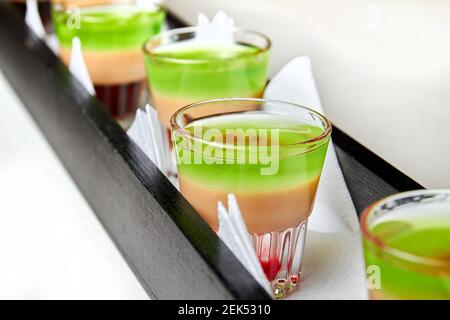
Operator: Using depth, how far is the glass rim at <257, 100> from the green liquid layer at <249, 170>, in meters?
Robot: 0.046 meters
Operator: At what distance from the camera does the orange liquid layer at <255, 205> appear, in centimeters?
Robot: 39.3 centimeters
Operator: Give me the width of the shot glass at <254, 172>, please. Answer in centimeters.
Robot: 5.1 centimeters
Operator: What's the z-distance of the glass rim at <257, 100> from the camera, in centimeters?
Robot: 42.6 centimeters
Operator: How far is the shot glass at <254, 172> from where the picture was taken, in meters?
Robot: 0.387 meters
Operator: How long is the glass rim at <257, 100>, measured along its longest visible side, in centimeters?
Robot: 5.2 centimeters
